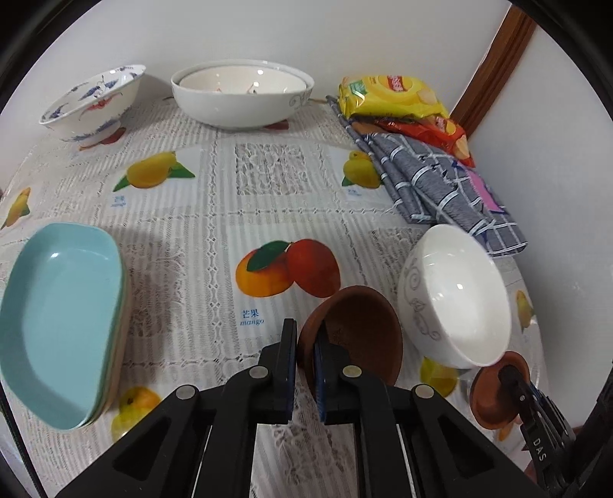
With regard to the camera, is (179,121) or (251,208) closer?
(251,208)

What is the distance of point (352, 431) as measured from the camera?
13.6 centimetres

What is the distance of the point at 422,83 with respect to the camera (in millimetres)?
279

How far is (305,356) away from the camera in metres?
0.103

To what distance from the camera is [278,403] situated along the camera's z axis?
0.065 m

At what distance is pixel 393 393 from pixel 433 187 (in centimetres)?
21.7

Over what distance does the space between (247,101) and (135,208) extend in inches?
6.15

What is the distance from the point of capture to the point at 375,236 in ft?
0.744

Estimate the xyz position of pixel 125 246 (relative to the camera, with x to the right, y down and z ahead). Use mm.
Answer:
(-149, -17, 157)

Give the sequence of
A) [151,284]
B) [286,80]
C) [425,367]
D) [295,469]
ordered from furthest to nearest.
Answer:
[286,80] → [425,367] → [151,284] → [295,469]

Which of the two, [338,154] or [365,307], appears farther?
[338,154]

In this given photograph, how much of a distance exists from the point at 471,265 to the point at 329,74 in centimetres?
41.0

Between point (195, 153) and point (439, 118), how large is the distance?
0.441 metres

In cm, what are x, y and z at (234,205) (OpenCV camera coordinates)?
(-6.1, -5.5, 20.2)

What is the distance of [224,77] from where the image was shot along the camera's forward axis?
0.272 metres

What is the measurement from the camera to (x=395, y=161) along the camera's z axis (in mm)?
243

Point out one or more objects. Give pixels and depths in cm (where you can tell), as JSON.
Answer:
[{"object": "folded grey checked cloth", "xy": [441, 184], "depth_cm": 20.8}, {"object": "blue-patterned bowl", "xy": [96, 104]}, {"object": "brown clay saucer", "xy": [356, 333], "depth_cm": 13.1}, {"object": "wide white bowl", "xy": [241, 96], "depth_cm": 19.0}]

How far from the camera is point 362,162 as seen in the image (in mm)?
279
